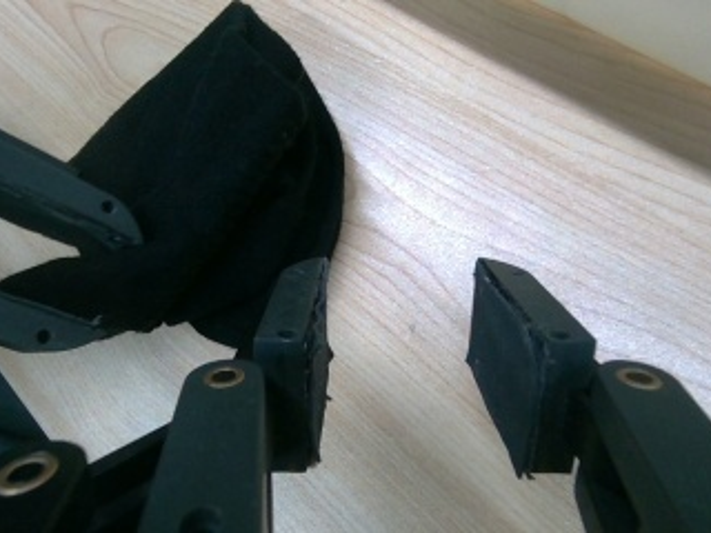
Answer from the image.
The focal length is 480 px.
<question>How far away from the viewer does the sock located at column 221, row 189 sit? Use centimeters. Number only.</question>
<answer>13.8</answer>
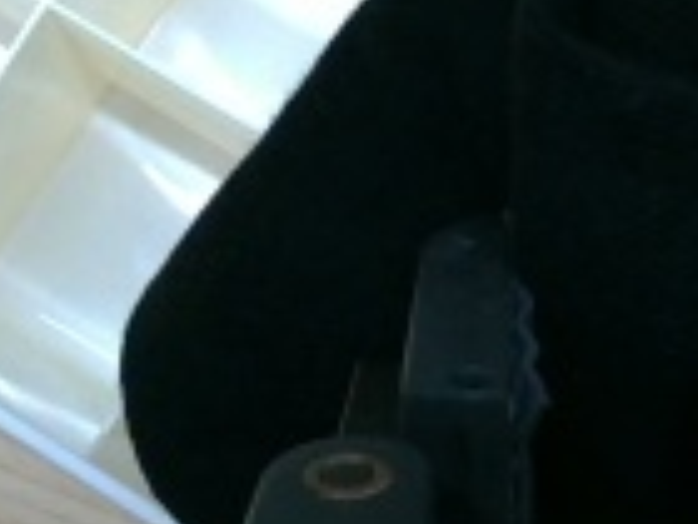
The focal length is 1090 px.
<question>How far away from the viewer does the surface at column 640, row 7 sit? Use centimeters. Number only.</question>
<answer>9.0</answer>
